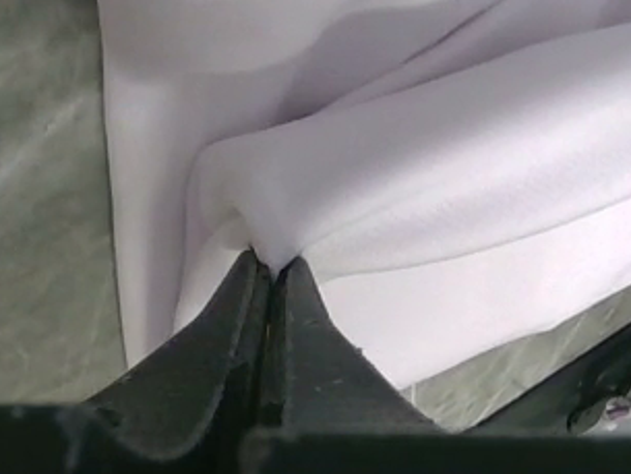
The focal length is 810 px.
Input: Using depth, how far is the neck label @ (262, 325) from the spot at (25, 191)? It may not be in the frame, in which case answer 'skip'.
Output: skip
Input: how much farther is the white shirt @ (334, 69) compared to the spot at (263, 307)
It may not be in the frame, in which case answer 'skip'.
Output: Approximately 3.5 inches
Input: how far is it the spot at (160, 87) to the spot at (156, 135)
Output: Approximately 0.5 inches
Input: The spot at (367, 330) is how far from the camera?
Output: Approximately 10.4 inches
